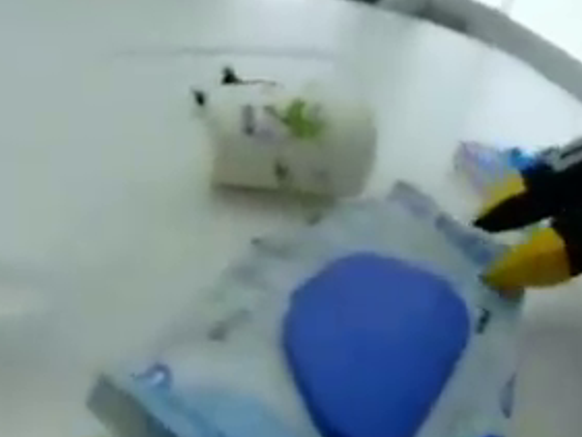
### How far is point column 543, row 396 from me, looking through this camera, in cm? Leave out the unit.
18.6

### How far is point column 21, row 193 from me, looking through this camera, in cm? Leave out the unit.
19.5

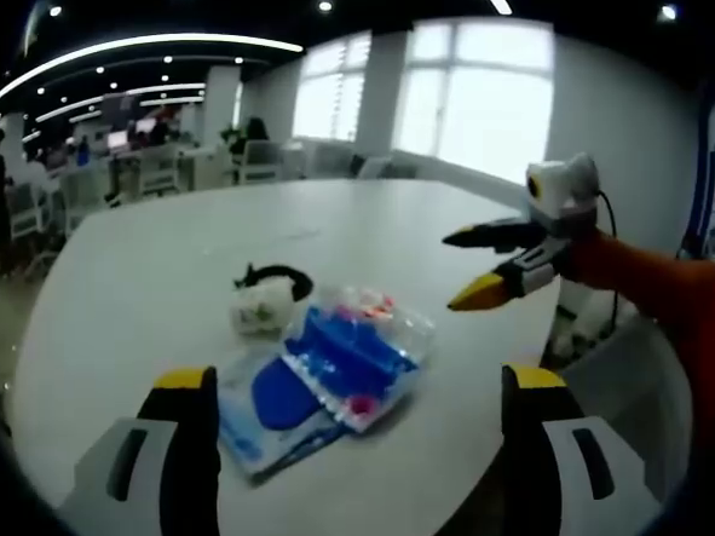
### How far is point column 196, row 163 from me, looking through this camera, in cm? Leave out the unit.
238.9

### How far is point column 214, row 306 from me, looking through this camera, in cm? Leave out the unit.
34.3

